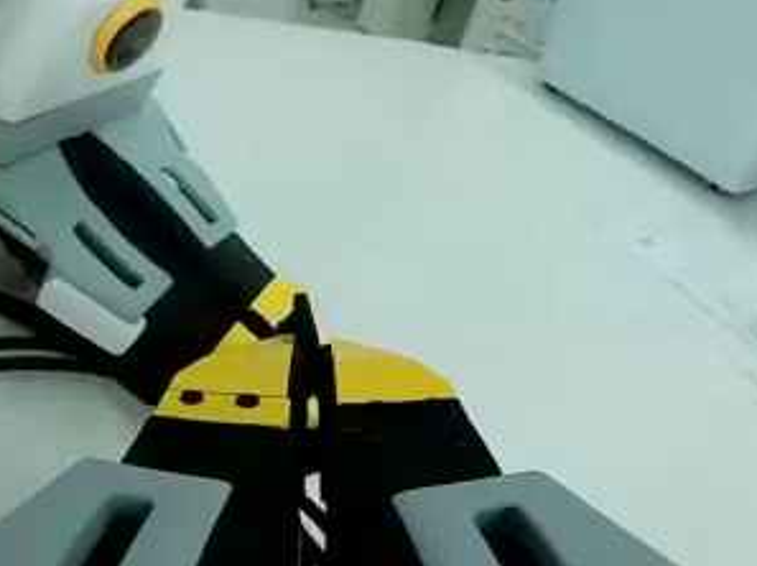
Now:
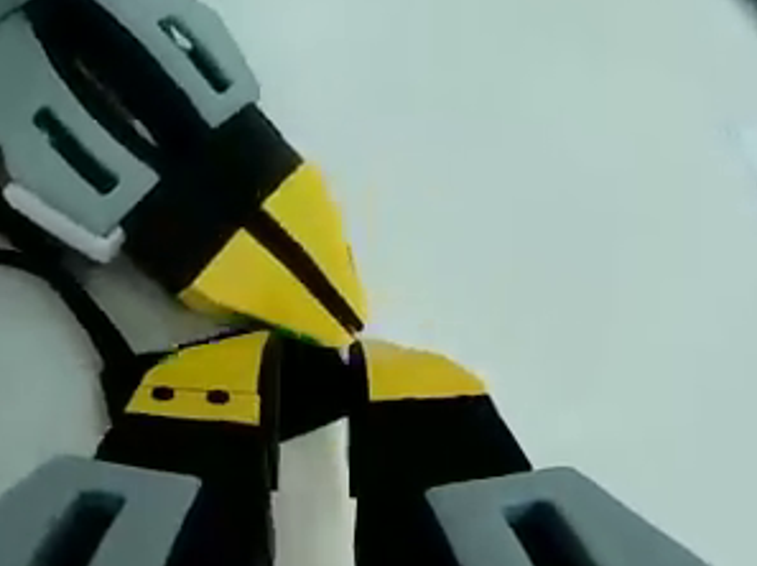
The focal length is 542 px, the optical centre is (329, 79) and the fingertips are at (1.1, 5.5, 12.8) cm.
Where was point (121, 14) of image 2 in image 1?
[130, 159]
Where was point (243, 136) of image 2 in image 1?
[230, 255]
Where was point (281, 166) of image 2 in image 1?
[261, 278]
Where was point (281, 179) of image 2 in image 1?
[262, 287]
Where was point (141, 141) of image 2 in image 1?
[155, 254]
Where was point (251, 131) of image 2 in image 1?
[236, 252]
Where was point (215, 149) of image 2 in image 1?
[211, 263]
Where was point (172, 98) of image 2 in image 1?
[175, 224]
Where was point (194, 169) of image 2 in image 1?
[197, 277]
